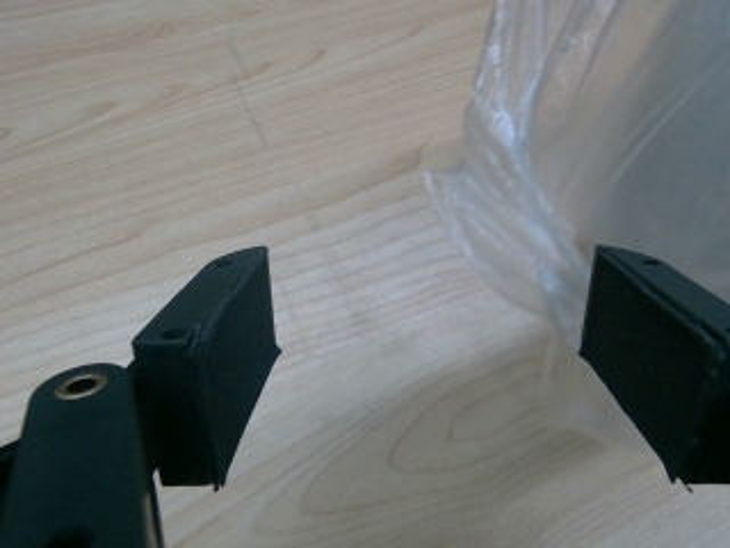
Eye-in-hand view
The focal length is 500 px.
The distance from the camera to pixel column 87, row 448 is 2.3 in.
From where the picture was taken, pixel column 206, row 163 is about 9.3 in away.
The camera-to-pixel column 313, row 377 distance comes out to 6.9 in.
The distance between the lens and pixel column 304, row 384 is 6.9 in.
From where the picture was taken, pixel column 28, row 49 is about 11.5 in away.
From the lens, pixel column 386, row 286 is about 7.7 in away.
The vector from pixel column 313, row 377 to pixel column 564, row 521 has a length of 3.7 in.
